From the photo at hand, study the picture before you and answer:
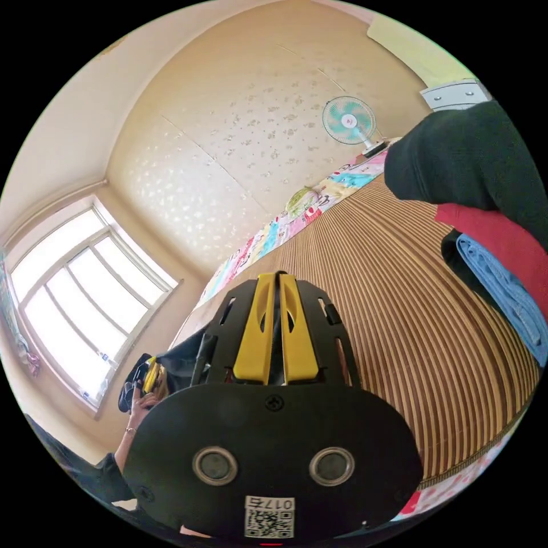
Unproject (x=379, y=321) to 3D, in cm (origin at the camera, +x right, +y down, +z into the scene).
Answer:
(16.2, 6.1, 20.7)

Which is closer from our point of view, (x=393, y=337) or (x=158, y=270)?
(x=393, y=337)

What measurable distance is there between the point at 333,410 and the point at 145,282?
2460 mm

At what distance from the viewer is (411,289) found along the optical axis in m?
0.195

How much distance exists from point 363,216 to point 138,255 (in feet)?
8.333

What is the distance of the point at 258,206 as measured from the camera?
1512 millimetres

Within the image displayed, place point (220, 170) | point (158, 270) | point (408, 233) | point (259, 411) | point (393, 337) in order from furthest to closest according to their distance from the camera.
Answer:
1. point (158, 270)
2. point (220, 170)
3. point (408, 233)
4. point (393, 337)
5. point (259, 411)

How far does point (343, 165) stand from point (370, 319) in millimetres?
1526

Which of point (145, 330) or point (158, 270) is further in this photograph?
point (158, 270)

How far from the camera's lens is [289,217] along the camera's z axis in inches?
46.41

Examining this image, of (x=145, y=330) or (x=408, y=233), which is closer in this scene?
(x=408, y=233)

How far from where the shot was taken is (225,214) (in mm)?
1599

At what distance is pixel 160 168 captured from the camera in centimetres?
133.6

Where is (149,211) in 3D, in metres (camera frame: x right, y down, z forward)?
(-1.697, -0.944, 1.679)

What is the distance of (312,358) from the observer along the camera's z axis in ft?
0.213

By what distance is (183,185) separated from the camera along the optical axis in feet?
4.762

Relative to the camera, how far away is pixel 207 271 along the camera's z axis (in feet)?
6.890

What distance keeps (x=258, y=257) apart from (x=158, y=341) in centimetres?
145.9

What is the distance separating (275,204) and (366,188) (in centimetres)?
103.8

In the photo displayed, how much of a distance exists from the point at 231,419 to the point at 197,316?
4.025 ft

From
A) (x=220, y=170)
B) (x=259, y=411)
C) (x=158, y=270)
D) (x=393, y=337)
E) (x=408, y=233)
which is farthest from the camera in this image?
(x=158, y=270)

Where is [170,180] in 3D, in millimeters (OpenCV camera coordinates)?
(-1199, -1162, 1421)

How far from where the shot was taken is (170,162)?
4.249 ft
